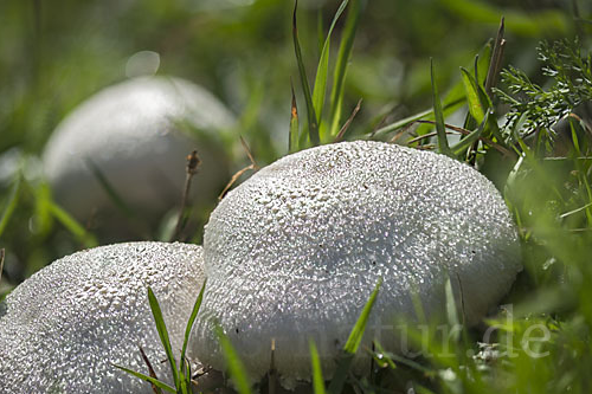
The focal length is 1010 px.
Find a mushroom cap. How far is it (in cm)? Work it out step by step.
Position in the image: (345, 252)
Opposite edges: (205, 295), (503, 205)
Size in the image = √((503 - 205)² + (295 - 205)²) = 311 px
Actual size ≈ 8.5 cm
Distance from the camera = focal length × actual size / size in the image = 1010 × 8.5 / 311 = 27.6 cm
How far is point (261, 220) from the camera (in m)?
0.284
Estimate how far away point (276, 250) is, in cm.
27.7
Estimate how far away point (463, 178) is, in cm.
28.8
